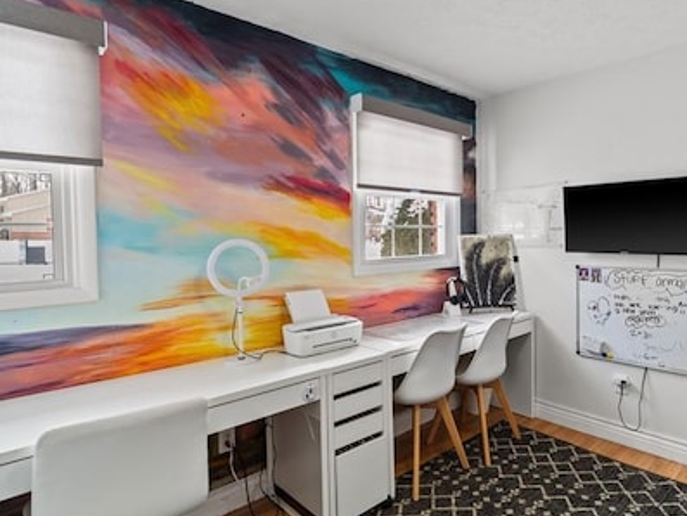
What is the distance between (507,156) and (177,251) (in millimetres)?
2351

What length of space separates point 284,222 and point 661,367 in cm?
231

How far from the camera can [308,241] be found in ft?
8.50

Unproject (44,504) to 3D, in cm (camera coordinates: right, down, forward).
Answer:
(-77, 64, 140)

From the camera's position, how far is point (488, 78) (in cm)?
298

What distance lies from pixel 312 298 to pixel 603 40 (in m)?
2.13

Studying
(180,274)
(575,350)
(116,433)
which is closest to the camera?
(116,433)

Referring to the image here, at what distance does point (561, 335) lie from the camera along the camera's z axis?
119 inches

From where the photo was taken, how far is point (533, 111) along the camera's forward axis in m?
3.07

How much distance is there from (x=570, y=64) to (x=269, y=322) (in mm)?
2378

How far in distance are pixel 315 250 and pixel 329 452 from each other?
3.38 ft

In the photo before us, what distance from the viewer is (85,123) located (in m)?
1.89

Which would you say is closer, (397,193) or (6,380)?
(6,380)

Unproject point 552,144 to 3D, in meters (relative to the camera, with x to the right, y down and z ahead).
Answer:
(1.45, -0.78, 2.97)

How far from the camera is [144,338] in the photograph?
6.93ft

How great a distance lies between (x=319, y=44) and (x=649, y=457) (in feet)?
9.94

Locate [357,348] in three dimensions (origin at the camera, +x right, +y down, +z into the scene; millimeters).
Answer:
(88, 450, 2399)

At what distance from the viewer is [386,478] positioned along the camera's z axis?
2.31 metres

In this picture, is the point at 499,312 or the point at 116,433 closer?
the point at 116,433

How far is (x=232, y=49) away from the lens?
227 centimetres

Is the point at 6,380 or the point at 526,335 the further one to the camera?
the point at 526,335

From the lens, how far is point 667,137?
241cm

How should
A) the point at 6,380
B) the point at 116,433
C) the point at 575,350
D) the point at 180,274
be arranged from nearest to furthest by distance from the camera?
1. the point at 116,433
2. the point at 6,380
3. the point at 180,274
4. the point at 575,350
